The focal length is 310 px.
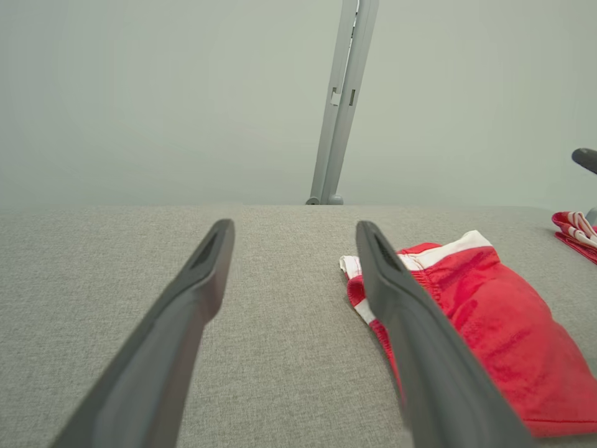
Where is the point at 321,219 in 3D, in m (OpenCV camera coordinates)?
(0.032, -0.007, 0.420)

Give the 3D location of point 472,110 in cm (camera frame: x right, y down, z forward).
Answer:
(43.7, -28.6, 76.2)

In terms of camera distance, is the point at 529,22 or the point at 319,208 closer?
the point at 319,208

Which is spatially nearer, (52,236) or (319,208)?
(52,236)

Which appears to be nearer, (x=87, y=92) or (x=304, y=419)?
(x=304, y=419)

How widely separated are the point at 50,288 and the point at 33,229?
116mm

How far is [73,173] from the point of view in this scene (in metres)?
0.61

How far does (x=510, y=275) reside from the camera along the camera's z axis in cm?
28.2

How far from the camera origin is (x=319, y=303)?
0.888 feet

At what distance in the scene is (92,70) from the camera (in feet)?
1.72

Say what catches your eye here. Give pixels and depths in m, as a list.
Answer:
- garment (507,330): 0.222 m

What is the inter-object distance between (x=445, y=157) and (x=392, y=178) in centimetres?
15.2

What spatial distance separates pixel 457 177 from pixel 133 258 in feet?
2.80

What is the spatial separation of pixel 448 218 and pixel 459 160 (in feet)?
1.45

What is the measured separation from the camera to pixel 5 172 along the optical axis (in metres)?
0.57

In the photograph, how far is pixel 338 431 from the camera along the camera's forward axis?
186mm

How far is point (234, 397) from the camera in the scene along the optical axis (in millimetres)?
193

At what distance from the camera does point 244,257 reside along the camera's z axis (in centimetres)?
31.2
